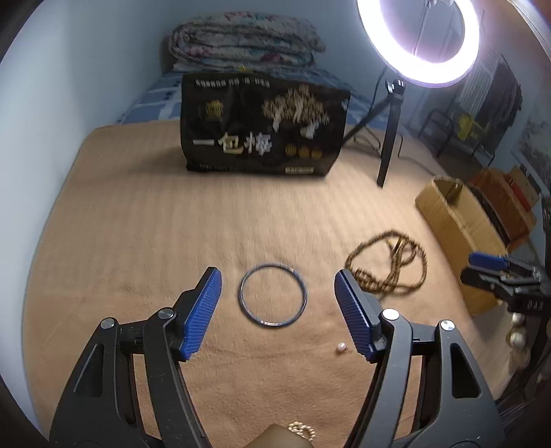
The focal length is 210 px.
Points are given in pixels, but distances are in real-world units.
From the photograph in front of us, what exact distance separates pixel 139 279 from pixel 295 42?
106.3 cm

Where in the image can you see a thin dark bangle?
[273, 294]

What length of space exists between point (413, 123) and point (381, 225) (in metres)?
2.194

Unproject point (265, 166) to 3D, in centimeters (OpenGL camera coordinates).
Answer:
(-1.6, 7.5, -31.0)

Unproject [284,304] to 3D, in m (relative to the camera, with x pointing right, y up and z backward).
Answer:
(0.009, -0.088, -0.201)

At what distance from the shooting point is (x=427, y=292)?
229 millimetres

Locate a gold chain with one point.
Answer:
(301,431)

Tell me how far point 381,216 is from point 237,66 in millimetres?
920

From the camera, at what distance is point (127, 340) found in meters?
0.056

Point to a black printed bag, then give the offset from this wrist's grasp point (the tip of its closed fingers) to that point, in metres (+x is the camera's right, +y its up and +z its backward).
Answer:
[261,128], offset (-0.019, 0.157, -0.143)

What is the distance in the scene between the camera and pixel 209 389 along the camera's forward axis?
0.134 meters

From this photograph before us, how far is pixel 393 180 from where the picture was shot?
393mm

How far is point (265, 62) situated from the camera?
2.669 feet

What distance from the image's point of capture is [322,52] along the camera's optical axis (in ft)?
2.675

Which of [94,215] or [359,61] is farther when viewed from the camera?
[359,61]

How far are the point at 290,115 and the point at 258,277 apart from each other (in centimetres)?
21.1

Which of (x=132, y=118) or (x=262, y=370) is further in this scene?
(x=132, y=118)

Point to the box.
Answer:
(458, 221)

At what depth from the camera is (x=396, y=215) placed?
319 mm

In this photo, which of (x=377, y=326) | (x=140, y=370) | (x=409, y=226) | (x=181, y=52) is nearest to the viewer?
(x=377, y=326)

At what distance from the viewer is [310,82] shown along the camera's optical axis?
0.769ft

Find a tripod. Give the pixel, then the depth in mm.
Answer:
(389, 138), 330 mm

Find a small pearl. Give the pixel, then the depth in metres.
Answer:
[341, 348], 0.175 metres
